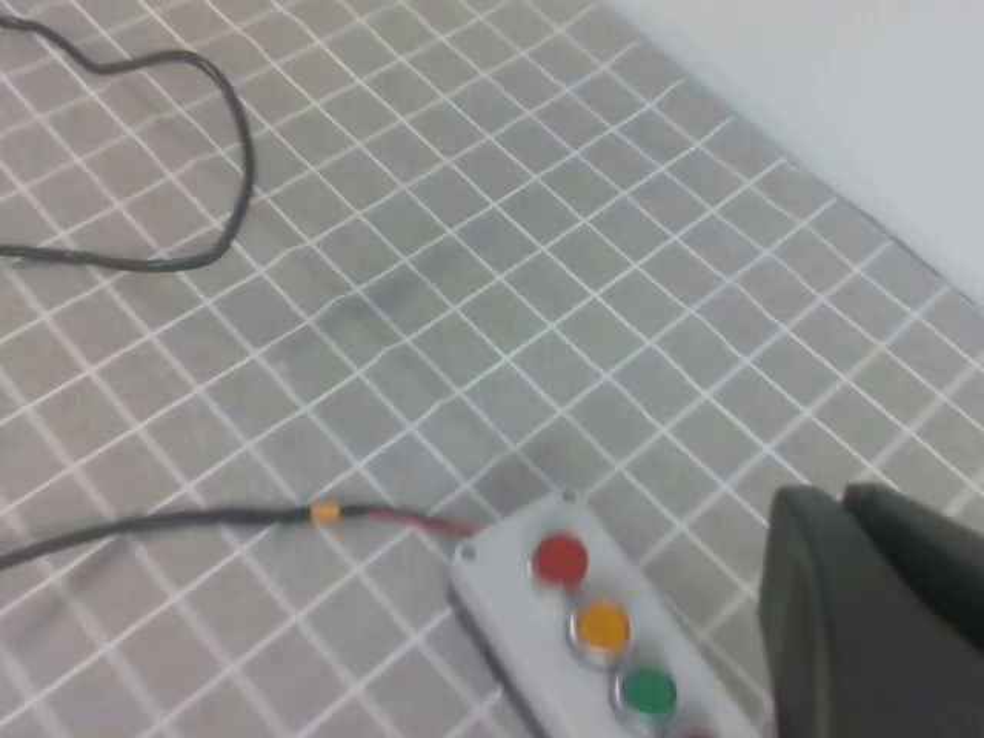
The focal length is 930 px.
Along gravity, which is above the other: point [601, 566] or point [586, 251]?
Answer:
point [601, 566]
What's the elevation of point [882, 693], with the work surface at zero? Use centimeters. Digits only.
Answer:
40.3
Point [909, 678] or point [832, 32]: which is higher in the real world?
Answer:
point [909, 678]
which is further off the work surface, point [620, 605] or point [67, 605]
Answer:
point [620, 605]
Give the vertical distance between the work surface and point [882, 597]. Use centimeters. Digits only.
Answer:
39.7
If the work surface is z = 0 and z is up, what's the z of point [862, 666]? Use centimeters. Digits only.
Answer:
40.1
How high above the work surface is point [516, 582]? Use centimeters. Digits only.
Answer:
6.7
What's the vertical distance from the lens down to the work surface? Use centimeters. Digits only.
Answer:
48.0
